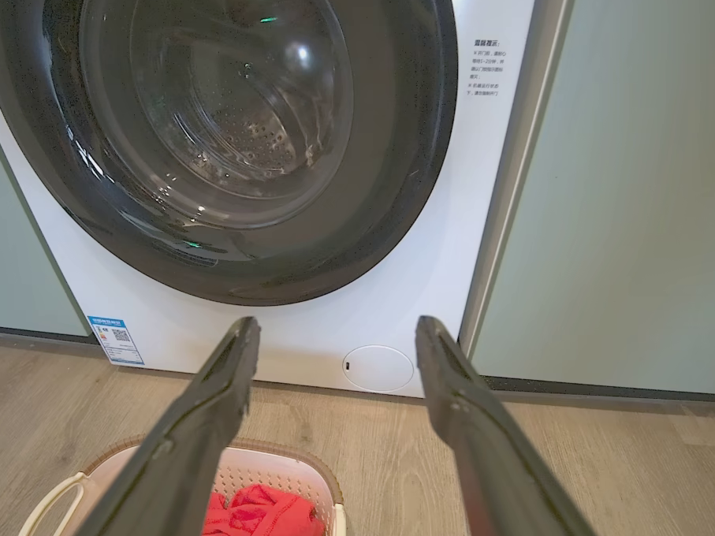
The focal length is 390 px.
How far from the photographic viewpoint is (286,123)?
426mm

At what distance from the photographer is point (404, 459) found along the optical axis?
59.7 cm

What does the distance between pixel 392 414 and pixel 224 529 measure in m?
0.315

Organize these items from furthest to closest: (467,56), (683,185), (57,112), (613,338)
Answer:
(613,338) → (683,185) → (57,112) → (467,56)

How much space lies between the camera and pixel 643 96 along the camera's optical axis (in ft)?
1.300

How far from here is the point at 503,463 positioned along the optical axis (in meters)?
0.069

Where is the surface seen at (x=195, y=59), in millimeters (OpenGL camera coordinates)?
(-171, 221, -394)

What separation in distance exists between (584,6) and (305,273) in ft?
1.274

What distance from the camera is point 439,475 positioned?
0.580m

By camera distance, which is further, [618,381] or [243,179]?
[618,381]

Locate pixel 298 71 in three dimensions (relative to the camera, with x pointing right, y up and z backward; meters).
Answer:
(-0.061, 0.202, -0.390)

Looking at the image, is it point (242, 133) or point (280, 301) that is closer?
point (242, 133)

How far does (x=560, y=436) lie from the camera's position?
64.1cm

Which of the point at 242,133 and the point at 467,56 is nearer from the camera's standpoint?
the point at 467,56

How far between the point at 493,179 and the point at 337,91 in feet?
0.639

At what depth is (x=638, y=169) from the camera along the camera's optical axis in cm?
43.7

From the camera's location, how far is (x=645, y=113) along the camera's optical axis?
40.5cm

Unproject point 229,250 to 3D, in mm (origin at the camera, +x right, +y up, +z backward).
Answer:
(-166, 23, -489)

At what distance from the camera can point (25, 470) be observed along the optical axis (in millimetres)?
544

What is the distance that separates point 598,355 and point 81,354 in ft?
3.066

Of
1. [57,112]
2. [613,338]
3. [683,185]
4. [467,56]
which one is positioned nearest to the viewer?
[467,56]

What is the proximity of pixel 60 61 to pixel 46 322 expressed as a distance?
1.633 ft

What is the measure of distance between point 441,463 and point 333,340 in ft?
0.814
